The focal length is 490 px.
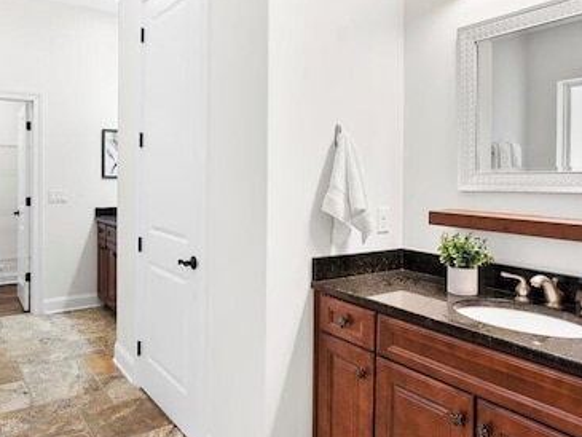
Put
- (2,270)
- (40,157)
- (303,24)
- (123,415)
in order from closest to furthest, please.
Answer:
(303,24) → (123,415) → (40,157) → (2,270)

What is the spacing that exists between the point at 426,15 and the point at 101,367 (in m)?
3.02

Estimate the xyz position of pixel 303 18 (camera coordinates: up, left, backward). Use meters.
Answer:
(0.82, -0.05, -1.95)

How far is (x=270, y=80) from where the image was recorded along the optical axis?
6.10 ft

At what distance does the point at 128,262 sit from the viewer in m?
3.25

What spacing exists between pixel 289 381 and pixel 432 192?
1044 mm

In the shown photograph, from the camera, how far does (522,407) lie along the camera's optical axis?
1.42m

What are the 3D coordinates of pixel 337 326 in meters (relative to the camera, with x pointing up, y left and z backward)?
(-0.42, -0.18, -1.99)

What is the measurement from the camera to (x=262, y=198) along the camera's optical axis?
75.6 inches

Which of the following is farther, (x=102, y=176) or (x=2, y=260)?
(x=2, y=260)

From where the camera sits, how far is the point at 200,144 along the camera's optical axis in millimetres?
2341

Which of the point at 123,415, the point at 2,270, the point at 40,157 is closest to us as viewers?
the point at 123,415

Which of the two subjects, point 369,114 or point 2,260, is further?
point 2,260

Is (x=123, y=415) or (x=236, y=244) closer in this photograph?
(x=236, y=244)

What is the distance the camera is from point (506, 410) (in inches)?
57.4

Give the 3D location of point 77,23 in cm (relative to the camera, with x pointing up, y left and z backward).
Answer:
(196, 215, -464)

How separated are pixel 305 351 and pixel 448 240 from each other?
29.3 inches

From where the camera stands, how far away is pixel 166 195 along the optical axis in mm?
2717

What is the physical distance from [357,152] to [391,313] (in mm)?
749

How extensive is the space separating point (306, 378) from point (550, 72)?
1.53m

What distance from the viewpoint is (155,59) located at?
2784 mm

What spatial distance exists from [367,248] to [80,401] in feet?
6.48

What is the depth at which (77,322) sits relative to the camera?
441 cm
